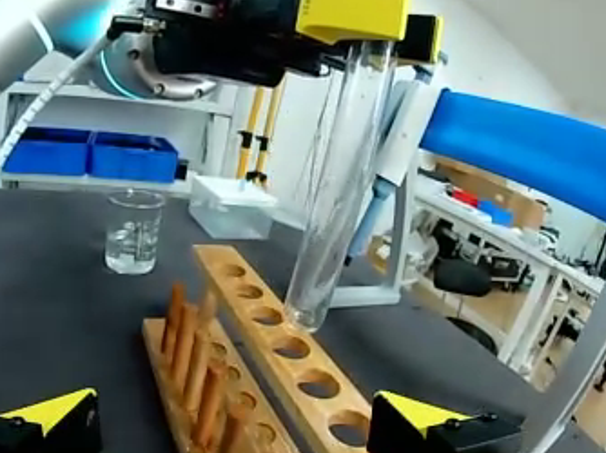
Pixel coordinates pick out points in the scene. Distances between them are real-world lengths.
dist pixel (144, 183) to pixel (84, 330): 60.1in
depth of pixel (443, 11): 116.8in
Euclidean distance pixel (443, 11) to pixel (363, 55): 144.2in
lens-to-pixel (144, 183) distance: 65.6in
range to pixel (496, 111): 11.6in
pixel (363, 55) z distance from camera: 5.6in
